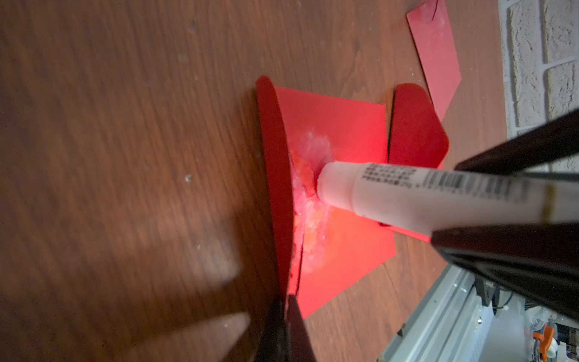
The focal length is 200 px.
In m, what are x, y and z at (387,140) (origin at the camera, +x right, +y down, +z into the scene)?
(0.078, -0.033, 0.155)

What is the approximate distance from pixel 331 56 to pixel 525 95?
2.045ft

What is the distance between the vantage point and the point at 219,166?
0.272ft

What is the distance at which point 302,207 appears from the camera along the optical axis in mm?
102

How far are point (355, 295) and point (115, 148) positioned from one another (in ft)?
0.48

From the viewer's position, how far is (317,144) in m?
0.11

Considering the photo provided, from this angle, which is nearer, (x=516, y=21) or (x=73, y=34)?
(x=73, y=34)

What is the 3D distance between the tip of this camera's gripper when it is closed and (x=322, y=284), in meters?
0.03

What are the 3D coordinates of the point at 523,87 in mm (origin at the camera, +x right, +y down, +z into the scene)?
(540, -211, 460)

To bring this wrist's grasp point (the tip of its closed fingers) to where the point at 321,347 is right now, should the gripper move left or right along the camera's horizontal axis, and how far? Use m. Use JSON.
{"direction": "right", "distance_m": 0.021}

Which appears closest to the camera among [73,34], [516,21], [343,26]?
[73,34]

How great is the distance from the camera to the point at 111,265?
62 millimetres

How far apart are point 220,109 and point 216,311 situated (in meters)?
0.08

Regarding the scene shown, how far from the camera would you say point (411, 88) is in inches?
6.32

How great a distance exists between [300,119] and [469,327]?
1.117ft

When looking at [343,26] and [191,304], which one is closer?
[191,304]

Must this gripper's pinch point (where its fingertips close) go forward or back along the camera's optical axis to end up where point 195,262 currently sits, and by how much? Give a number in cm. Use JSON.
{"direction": "back", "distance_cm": 1.9}

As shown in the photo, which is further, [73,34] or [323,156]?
[323,156]

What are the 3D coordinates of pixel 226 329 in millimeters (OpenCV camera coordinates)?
(-24, 54, 83)

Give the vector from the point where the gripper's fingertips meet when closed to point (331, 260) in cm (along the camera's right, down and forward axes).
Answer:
(2.7, -1.1, 2.2)

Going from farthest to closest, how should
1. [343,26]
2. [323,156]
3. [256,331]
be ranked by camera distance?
[343,26]
[323,156]
[256,331]

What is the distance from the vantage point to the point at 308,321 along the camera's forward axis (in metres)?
0.11

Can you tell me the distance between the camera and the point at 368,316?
5.59 inches

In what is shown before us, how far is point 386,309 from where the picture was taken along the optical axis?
15.6cm

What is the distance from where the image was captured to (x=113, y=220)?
6.3 cm

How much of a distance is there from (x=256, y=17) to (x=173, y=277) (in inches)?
4.33
